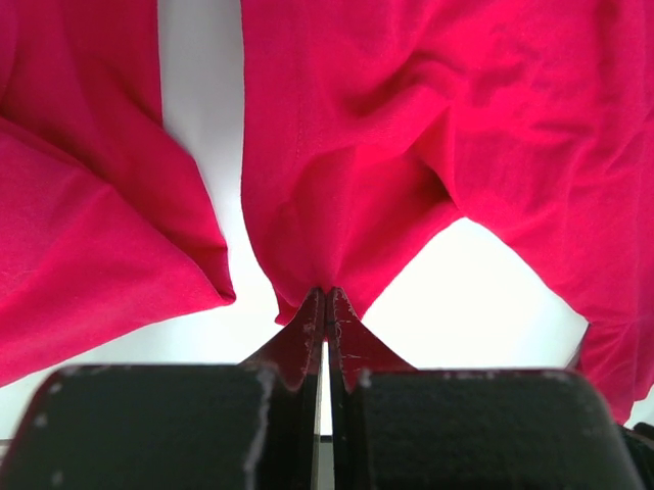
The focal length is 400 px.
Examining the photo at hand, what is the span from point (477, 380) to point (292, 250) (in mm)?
136

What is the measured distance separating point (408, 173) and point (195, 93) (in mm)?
116

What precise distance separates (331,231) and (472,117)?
113 mm

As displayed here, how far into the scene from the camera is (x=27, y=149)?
0.417ft

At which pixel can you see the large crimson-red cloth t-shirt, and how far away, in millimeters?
[429, 134], 212 millimeters

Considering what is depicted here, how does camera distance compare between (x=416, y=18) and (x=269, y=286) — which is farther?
(x=269, y=286)

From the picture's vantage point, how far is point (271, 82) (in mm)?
175

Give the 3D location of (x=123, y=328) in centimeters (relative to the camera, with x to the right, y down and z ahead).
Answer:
(-10.9, 4.2, 20.8)

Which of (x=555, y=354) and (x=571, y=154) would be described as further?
(x=555, y=354)

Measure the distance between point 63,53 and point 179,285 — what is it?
0.104 meters

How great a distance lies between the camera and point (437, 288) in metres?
0.282

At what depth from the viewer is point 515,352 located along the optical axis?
0.346 meters

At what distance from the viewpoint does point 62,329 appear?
0.181 metres

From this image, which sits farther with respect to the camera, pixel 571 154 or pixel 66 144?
pixel 571 154

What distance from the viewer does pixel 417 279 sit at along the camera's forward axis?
0.892 ft

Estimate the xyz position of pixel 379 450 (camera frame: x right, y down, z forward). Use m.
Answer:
(0.004, 0.016, 0.030)

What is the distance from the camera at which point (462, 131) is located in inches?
8.80

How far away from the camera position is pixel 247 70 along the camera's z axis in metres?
0.171
